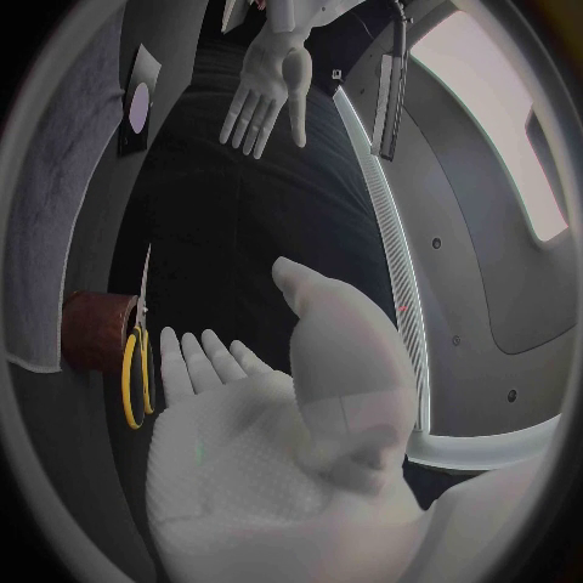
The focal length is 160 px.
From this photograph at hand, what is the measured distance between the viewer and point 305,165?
107.1 centimetres

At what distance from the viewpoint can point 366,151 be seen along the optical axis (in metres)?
1.348

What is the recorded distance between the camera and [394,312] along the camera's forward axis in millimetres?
1185

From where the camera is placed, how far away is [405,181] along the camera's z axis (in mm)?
1051

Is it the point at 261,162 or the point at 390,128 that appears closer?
the point at 390,128

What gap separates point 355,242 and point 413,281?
1.733ft

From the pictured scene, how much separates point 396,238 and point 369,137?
0.917 meters

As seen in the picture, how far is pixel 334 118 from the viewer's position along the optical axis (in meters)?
1.462

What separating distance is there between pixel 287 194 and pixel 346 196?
1.940 feet

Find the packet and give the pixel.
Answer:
[140,108]

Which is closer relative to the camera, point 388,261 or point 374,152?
point 374,152

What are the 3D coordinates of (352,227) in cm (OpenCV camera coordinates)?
(51.0, -38.8, 117.7)

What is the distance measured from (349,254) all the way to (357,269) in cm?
10.7

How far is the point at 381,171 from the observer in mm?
1233

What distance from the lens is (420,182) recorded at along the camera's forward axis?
930mm

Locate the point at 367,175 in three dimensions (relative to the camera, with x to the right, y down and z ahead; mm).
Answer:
(809, -926, 1383)

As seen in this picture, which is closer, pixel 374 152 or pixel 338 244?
pixel 374 152

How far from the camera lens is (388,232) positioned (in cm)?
125.5
